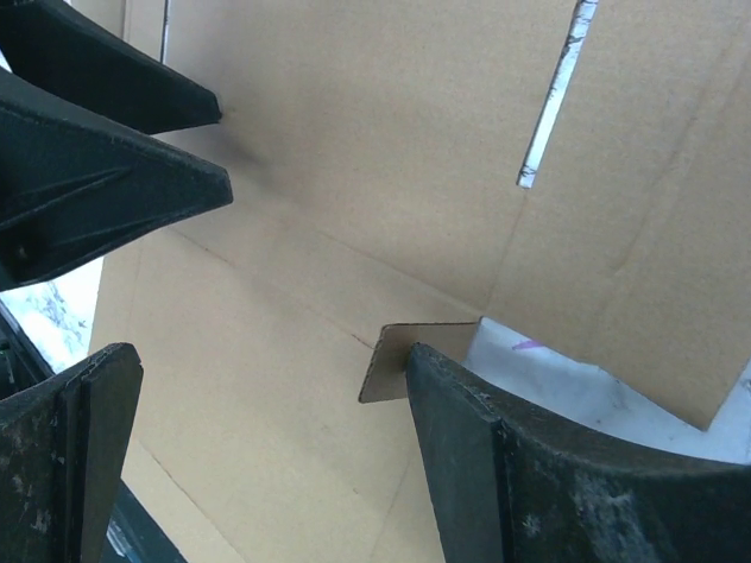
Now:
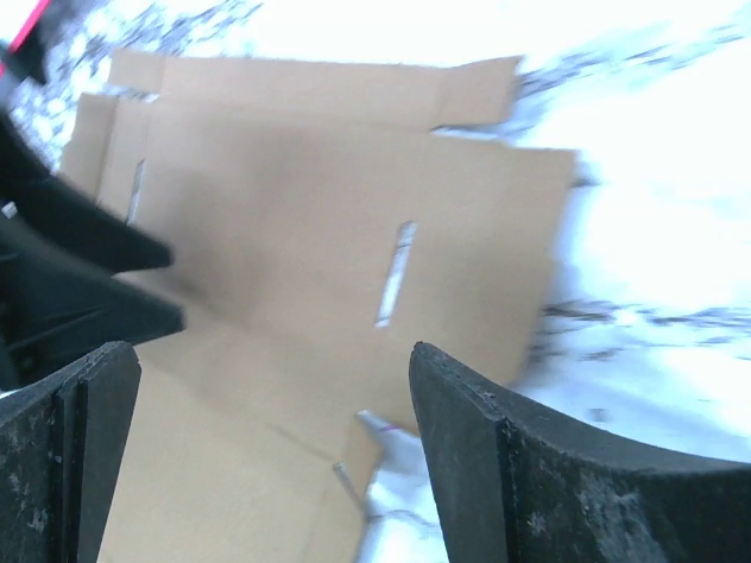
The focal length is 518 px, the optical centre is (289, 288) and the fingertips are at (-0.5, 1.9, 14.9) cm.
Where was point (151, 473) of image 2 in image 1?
[204, 384]
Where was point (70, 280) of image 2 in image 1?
[54, 132]
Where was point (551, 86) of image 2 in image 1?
out of view
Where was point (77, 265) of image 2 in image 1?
[58, 109]
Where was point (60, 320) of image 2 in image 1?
[54, 192]
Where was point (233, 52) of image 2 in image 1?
out of view
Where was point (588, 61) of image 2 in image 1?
out of view
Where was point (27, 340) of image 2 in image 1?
[11, 220]
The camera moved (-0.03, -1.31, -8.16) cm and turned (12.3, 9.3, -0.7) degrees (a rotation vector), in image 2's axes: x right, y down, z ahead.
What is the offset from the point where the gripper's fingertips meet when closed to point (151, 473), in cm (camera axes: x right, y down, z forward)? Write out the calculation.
Same point in image 1: (204, 384)
Lens distortion: small
Without the rotation = (204, 384) rotated by (-12.3, -9.3, 0.7) degrees = (103, 511)
Disparity in x = 103 - 151 = -48 px
Pixels from centre = 103 - 289 = -186 px
Depth = (focal length * move right - pixels from centre * move ahead) / disparity = (518 * (-0.03) - (-186) * (-8.16)) / (-48) = (-15.54 - 1517.76) / (-48) = -1533.3 / (-48) = 31.9 cm
Right of the camera = (x - centre x) * depth / focal length = (151 - 289) * 31.9 / 518 = -8.5 cm
Down from the camera = (y - centre y) * depth / focal length = (473 - 288) * 31.9 / 518 = 11.4 cm
Offset = (right, down, depth) - fingertips = (-8.5, 11.4, 31.9) - (-0.5, 1.9, 14.9) = (-8.0, 9.5, 17.0) cm
Between the fingers? no
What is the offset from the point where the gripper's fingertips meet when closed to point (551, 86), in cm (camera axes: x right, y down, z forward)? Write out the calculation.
Same point in image 1: out of view, so can't triangulate
Estimated depth ~ 20.0 cm
Right of the camera ~ 10.3 cm
Down from the camera ~ -7.9 cm
Offset = (right, down, depth) - fingertips = (10.3, -7.9, 20.0) - (-0.5, 1.9, 14.9) = (10.8, -9.8, 5.1) cm
Between the fingers? no
